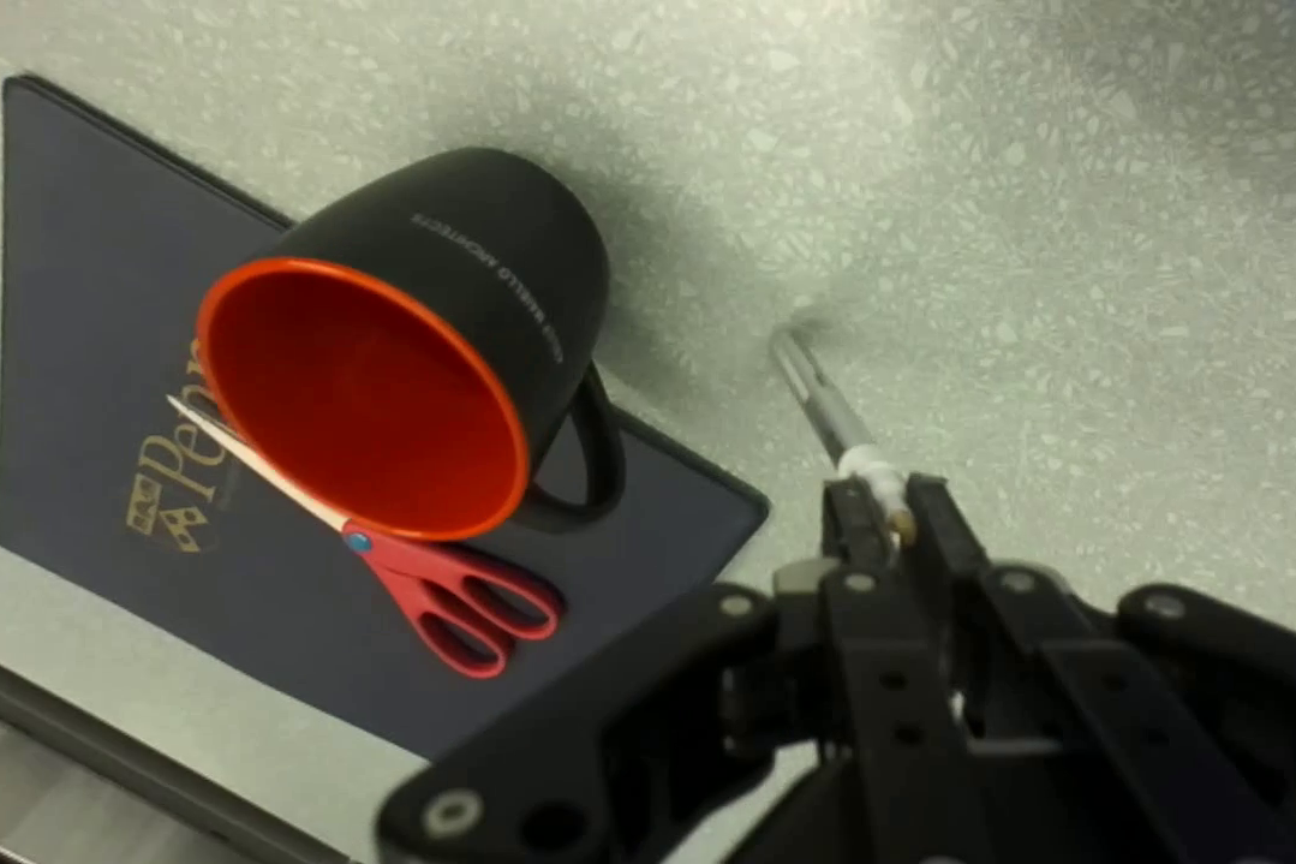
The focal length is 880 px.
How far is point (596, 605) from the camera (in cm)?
37.0
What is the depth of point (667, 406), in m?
0.309
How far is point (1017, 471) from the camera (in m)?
0.290
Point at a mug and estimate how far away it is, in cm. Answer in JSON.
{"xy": [399, 333], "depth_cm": 28.0}
